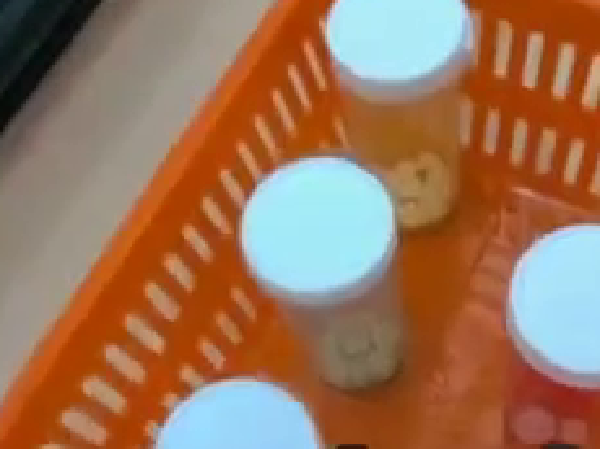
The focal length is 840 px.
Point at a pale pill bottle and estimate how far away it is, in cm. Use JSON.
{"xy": [396, 22], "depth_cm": 15.5}
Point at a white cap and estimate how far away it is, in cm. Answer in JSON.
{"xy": [593, 286], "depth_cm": 13.2}
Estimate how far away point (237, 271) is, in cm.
18.5
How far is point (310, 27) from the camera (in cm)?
17.6
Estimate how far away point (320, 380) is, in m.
0.194
